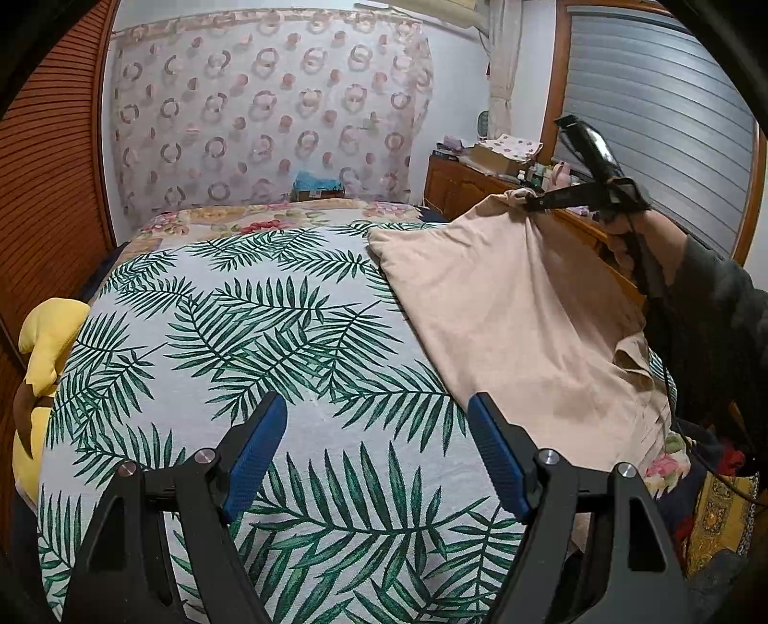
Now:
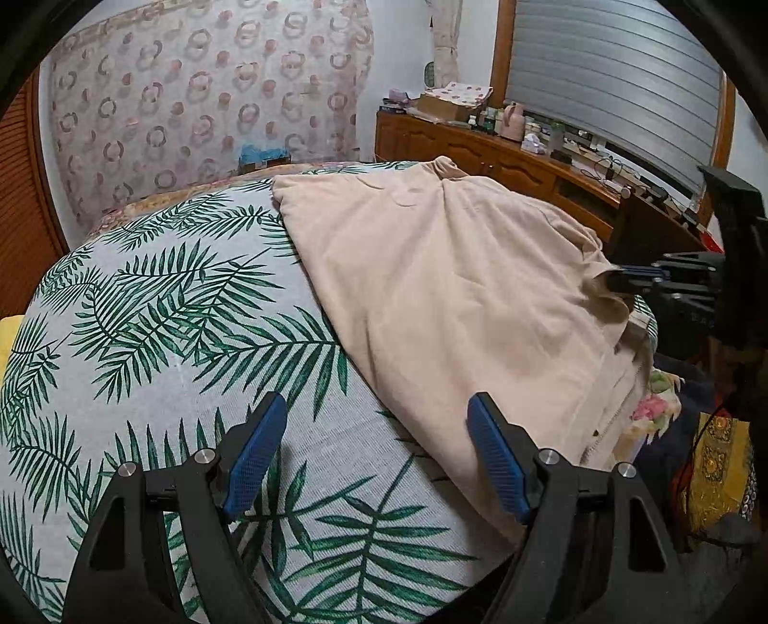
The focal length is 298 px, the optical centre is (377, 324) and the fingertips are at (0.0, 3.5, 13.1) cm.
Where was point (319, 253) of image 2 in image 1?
[430, 315]
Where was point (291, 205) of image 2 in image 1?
[392, 262]
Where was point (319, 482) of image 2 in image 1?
[451, 501]
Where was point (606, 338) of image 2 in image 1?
[637, 404]
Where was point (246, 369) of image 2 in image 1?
[383, 411]
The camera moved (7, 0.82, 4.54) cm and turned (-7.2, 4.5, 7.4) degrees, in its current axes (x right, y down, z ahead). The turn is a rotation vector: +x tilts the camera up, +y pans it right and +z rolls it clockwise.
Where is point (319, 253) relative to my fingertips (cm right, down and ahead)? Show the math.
Same point in image 1: (430, 315)
Lens distortion: small
With the camera's turn undone = (430, 315) rotated by (7.2, -4.5, -7.4) degrees = (403, 272)
Shift in x = 403 - 319 = 84 px
Pixels from centre = 403 - 377 = 26 px
Depth = (focal length * move right - pixels from centre * move ahead) / shift = (298 * 7 - 26 * 4.54) / 84 = (2086 - 118.04) / 84 = 1967.96 / 84 = 23.4 cm
Right of the camera ≈ -4.7 cm
Down from the camera ≈ -5.8 cm
From the fingertips = (right, down, depth) - fingertips = (-4.7, -5.8, 23.4) - (0.0, 3.5, 13.1) = (-4.7, -9.3, 10.3) cm
Between the fingers? no
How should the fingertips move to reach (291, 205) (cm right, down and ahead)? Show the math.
Same point in image 1: (392, 262)
Lens distortion: too large to triangulate
Depth ≈ 28.2 cm
Right of the camera ≈ -8.9 cm
Down from the camera ≈ -12.4 cm
From the fingertips = (right, down, depth) - fingertips = (-8.9, -12.4, 28.2) - (0.0, 3.5, 13.1) = (-8.9, -15.9, 15.1) cm
Between the fingers? no
